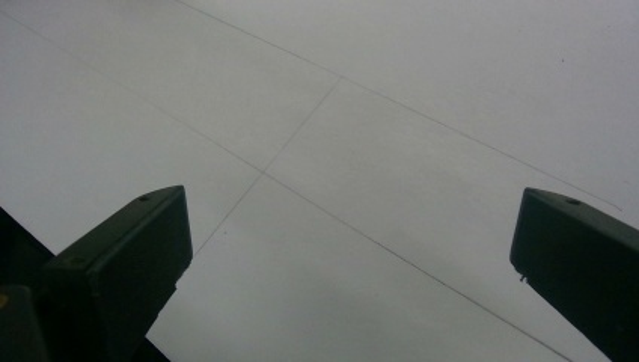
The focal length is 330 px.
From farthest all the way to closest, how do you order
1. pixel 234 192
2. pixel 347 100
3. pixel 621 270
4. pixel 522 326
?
pixel 347 100 > pixel 234 192 > pixel 522 326 > pixel 621 270

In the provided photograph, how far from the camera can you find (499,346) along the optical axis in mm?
161

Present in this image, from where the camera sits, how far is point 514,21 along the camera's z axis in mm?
256

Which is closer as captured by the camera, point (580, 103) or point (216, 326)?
point (216, 326)

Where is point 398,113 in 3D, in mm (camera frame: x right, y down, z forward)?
(54, -45, 224)

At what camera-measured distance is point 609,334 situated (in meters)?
0.067

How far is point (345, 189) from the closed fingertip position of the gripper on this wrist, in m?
0.090

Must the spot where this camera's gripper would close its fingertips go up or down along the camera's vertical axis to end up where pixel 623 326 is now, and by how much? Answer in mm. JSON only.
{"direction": "down", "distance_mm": 22}

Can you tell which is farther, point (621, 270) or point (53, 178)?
point (53, 178)

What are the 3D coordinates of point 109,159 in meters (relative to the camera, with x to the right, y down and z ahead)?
(-0.141, -0.014, 0.219)

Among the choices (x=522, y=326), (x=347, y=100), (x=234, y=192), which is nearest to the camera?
(x=522, y=326)

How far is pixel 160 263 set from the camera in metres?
0.076

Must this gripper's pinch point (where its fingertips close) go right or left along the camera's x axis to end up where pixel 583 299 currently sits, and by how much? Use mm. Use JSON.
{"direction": "right", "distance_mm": 50}

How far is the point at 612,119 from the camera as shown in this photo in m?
0.213

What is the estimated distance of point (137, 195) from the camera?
0.677ft

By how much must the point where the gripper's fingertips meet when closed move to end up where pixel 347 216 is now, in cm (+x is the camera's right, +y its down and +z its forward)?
(0.8, 1.5, 8.2)

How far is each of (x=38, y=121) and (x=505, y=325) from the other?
0.326 metres

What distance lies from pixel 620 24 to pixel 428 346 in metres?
0.280

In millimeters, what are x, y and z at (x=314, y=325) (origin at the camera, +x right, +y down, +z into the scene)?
(-2, 75, 170)

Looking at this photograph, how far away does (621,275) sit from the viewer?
0.210 ft

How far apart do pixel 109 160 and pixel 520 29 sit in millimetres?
316

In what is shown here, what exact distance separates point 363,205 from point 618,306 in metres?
0.136

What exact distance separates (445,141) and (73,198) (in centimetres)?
24.2

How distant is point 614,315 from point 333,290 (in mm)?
126

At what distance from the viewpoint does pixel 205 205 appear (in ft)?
0.660

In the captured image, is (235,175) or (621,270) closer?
(621,270)

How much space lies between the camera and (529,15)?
0.258 m
